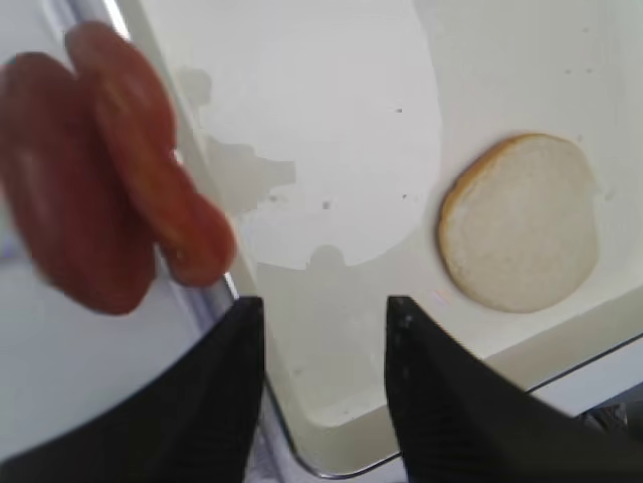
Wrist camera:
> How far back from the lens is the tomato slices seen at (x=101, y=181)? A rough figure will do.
15 cm.
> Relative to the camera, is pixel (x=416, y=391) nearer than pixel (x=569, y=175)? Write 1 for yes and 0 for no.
1
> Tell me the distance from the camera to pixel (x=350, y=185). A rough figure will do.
22 cm.
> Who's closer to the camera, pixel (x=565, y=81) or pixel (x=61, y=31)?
Pixel (x=61, y=31).
